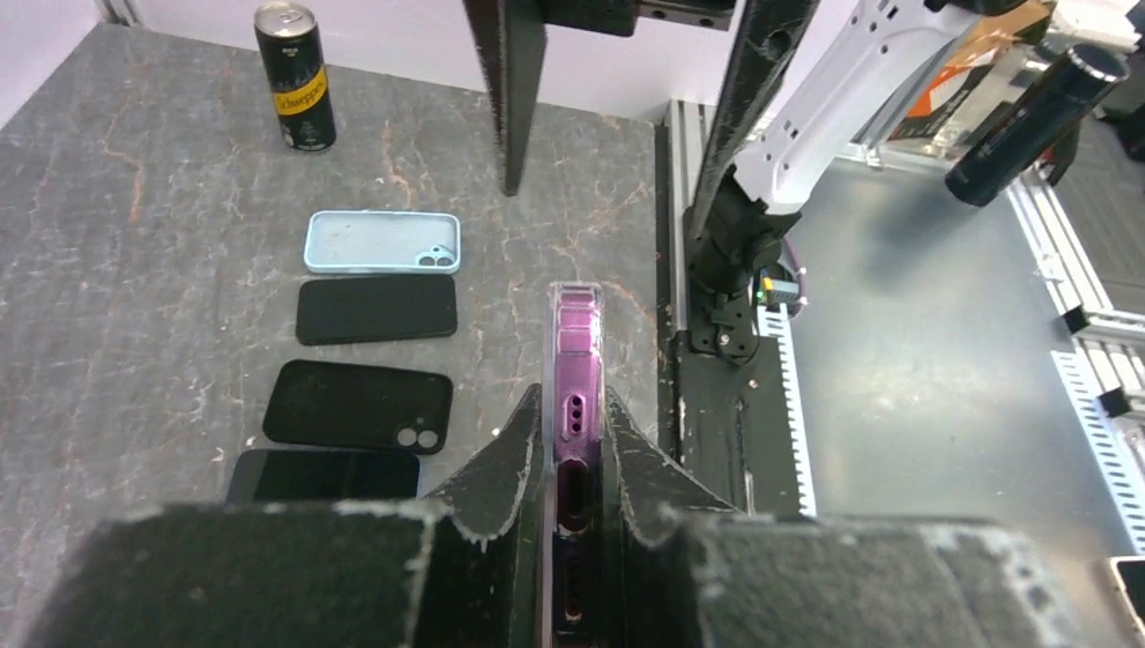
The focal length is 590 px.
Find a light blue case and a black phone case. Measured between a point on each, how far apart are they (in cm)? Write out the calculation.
Light blue case: at (367, 242), depth: about 60.4 cm
Black phone case: at (280, 475), depth: about 46.9 cm
Difference across the image: about 20.9 cm
Depth difference = 60.4 - 46.9 = 13.5 cm
Straight-line distance = sqrt(difference across the image^2 + depth difference^2) = sqrt(20.9^2 + 13.5^2) = 24.9 cm
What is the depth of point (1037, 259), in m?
0.777
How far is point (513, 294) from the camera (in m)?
0.607
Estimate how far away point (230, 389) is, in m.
0.504
